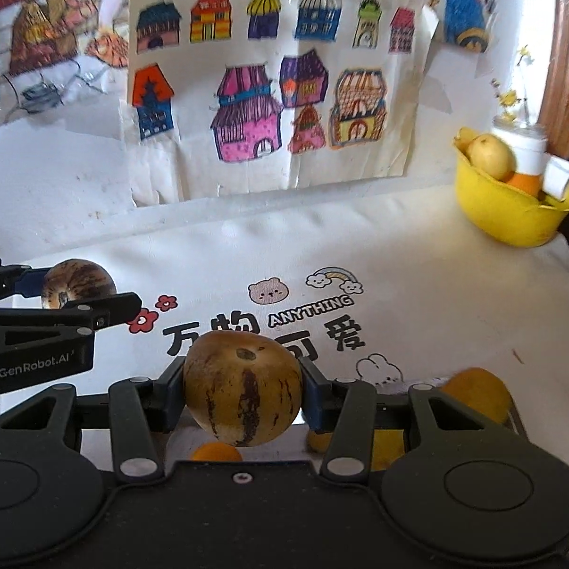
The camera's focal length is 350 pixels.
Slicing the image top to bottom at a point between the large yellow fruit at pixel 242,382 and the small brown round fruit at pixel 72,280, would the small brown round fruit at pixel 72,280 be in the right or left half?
left
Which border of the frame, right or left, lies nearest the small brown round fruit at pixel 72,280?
left
